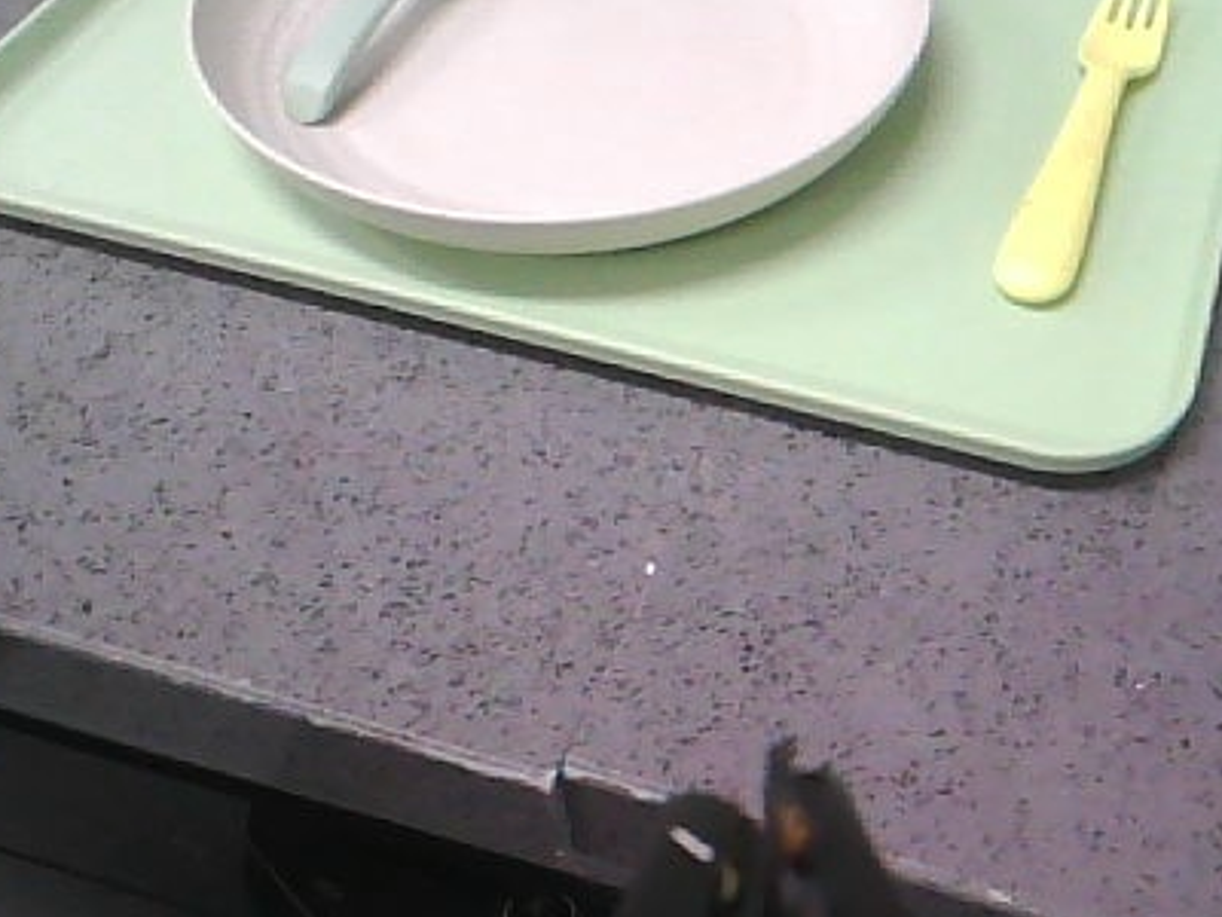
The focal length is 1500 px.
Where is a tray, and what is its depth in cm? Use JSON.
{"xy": [844, 304], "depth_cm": 41.0}
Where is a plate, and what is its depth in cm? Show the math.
Pixel: (701, 22)
Edge pixels: (190, 29), (927, 29)
Size in pixels = 927 − 190 = 737 px
True size ≈ 21.8 cm
Depth = focal length × true size ÷ size in pixels = 1500 × 21.8 ÷ 737 = 44.4 cm
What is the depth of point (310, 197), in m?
0.438
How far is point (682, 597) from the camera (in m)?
0.350
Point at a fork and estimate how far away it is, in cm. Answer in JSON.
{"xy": [1122, 44], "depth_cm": 47.9}
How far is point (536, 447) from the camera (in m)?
0.381
